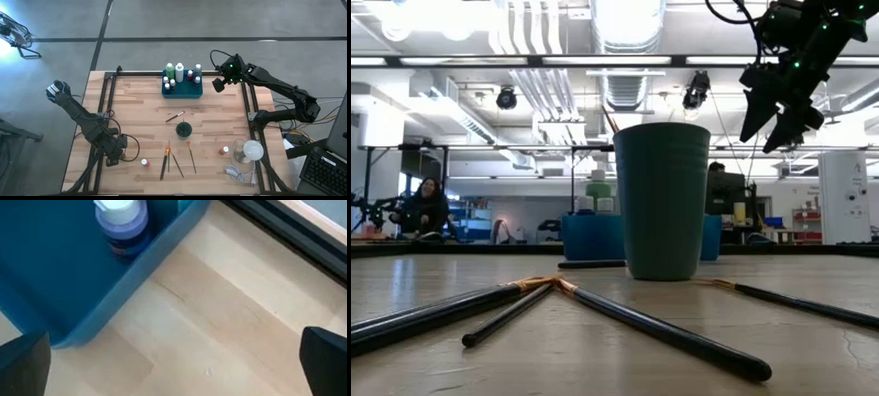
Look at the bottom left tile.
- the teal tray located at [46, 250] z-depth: 31.7cm
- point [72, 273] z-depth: 31.1cm
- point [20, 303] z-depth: 30.1cm
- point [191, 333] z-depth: 29.6cm
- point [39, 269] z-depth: 31.3cm
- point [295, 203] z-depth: 31.1cm
